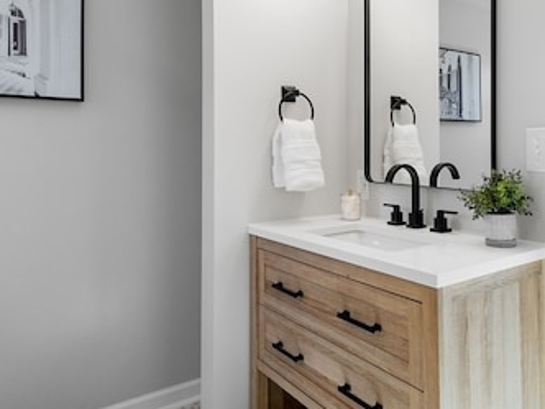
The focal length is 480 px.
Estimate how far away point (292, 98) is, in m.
1.982
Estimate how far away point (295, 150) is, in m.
1.910
